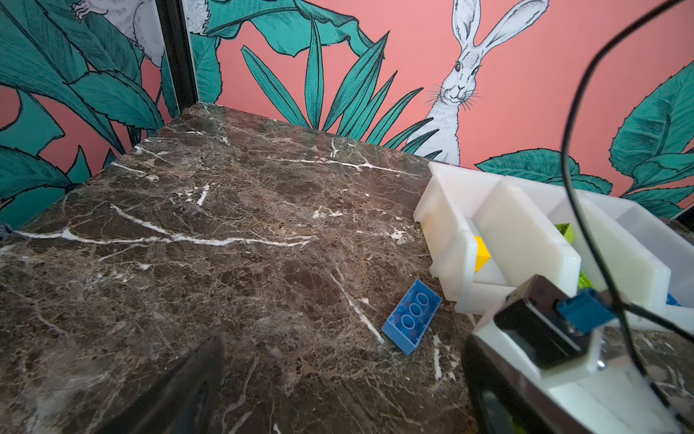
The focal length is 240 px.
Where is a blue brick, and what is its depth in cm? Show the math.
Pixel: (406, 326)
Edge pixels: (395, 343), (432, 290)
Apparent size = √((432 - 395)² + (343 - 290)²) = 65 px
True size ≈ 6.8 cm
Distance = focal length × true size / apparent size = 240 × 6.8 / 65 = 25.1 cm
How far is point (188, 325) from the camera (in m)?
0.210
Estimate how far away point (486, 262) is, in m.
0.338
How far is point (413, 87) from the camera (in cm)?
48.6
